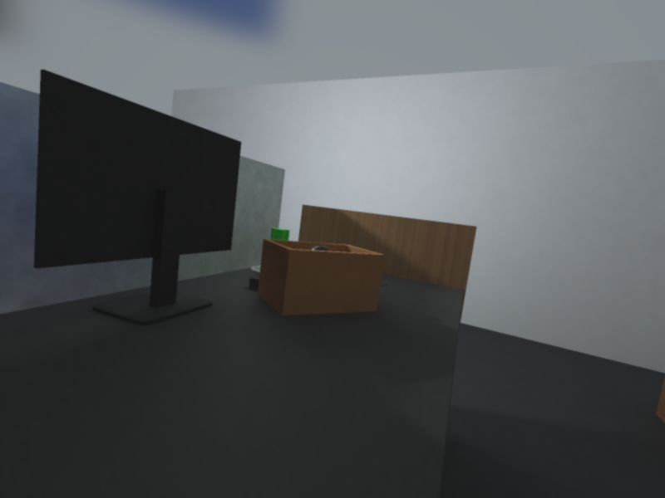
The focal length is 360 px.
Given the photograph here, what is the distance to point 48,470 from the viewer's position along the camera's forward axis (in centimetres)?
34.7

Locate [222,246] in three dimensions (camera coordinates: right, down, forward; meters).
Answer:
(-0.320, -0.008, 1.042)

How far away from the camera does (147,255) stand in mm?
804

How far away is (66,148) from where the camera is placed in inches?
24.21

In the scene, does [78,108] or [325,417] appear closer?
[325,417]

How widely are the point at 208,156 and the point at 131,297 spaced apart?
1.313ft

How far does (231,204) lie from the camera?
3.447ft

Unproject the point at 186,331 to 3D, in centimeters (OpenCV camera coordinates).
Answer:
(-29.8, 16.9, 73.2)

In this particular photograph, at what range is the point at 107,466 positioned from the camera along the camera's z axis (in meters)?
0.360

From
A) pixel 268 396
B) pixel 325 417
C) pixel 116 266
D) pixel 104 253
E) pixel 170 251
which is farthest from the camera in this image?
pixel 116 266

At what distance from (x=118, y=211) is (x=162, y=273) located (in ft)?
0.554

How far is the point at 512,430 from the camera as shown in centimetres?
180.6

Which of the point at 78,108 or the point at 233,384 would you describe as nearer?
the point at 233,384

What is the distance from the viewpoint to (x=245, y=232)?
168.4cm

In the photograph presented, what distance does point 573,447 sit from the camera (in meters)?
1.722

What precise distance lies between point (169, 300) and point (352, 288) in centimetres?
47.1

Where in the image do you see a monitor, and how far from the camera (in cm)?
(130, 192), 73.9 cm

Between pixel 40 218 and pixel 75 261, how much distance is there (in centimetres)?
9.7
